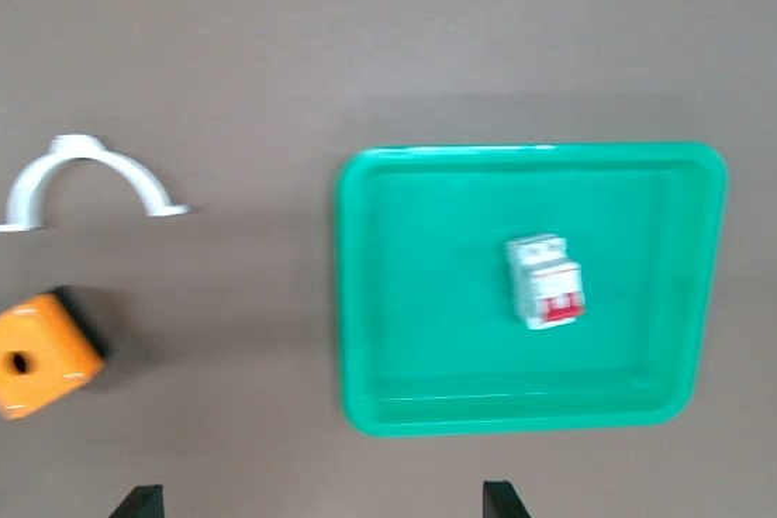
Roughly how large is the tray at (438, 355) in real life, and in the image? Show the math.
True size ≈ 33.0 cm
Edges: (339, 292), (709, 285)
Size in pixels = √((709 − 339)² + (292 − 285)²) = 370 px
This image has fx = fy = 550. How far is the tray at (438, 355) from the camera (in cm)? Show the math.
Depth = focal length × true size / size in pixels = 550 × 33.0 / 370 = 49.1 cm
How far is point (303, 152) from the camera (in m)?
0.464
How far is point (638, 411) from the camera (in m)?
0.522
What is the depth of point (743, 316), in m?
0.525
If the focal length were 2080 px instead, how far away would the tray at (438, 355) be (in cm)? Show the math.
Depth = focal length × true size / size in pixels = 2080 × 33.0 / 370 = 185.5 cm
